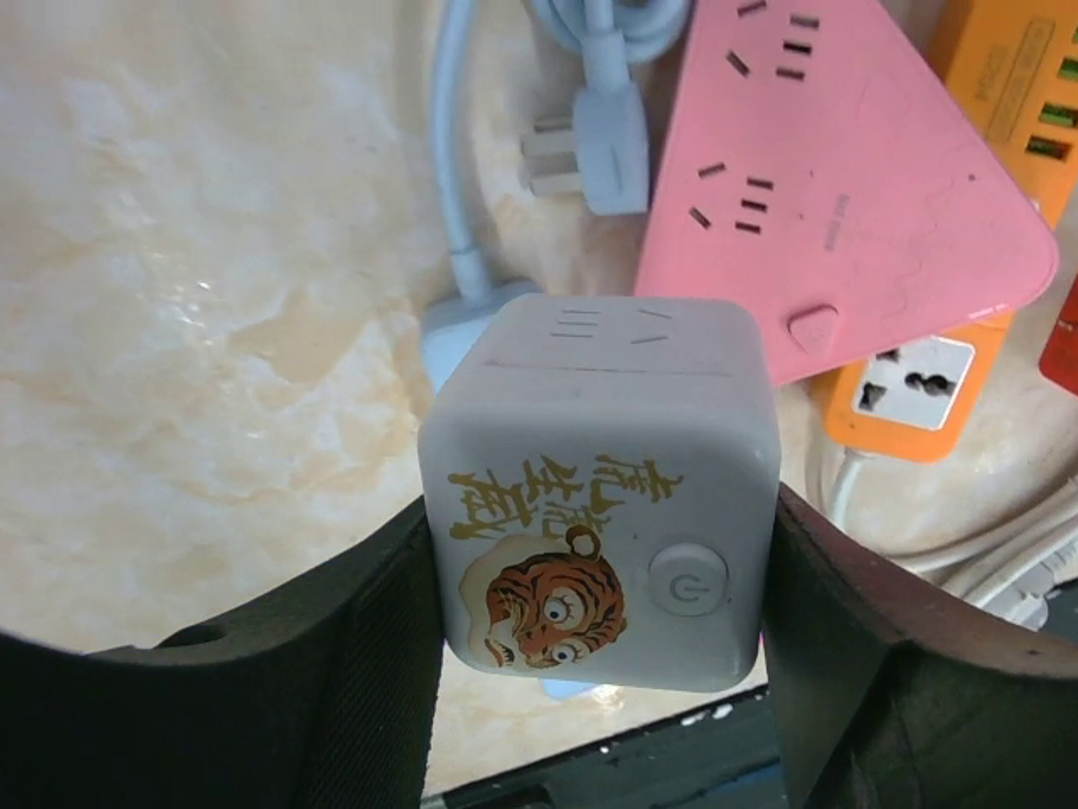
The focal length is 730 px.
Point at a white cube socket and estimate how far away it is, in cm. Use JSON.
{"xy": [600, 445], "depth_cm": 10.8}
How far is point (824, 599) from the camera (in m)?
0.098
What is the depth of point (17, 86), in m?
0.186
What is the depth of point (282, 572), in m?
0.275
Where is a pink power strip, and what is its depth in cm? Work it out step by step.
Location: (843, 218)
Endpoints: (648, 224), (963, 119)
Apparent size = sqrt((963 - 648)^2 + (224 - 119)^2) = 332 px
Physical size ≈ 8.9 cm
Distance from the camera = focal length * physical size / apparent size = 730 * 8.9 / 332 = 19.6 cm
